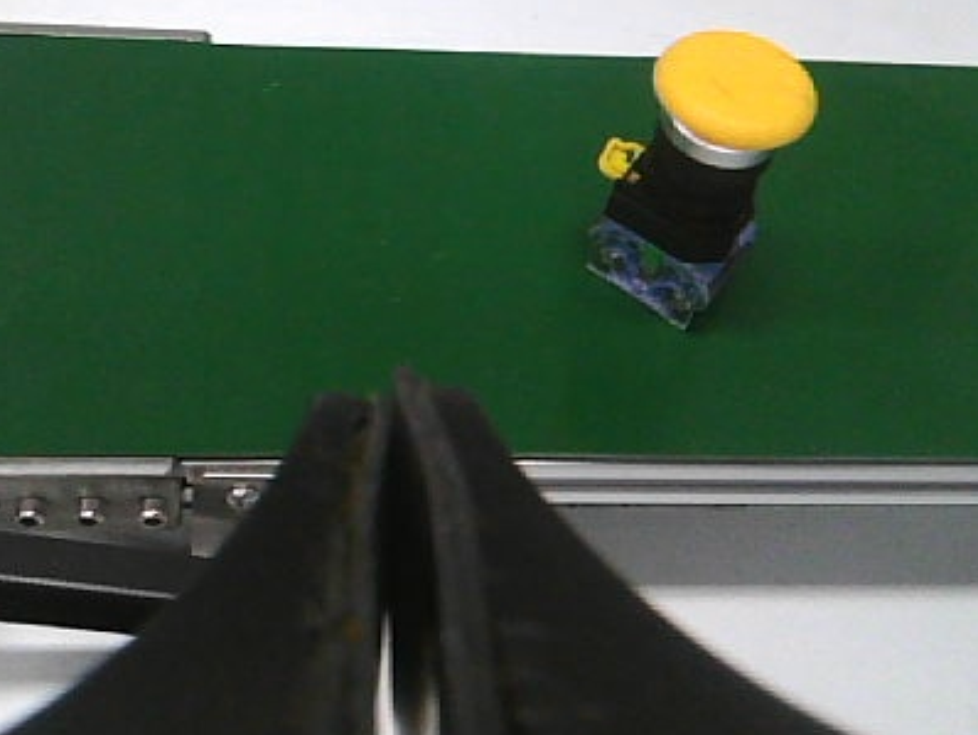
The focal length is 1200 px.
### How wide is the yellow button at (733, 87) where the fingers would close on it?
Approximately 36 mm.

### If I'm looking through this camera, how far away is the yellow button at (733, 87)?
Approximately 283 mm.

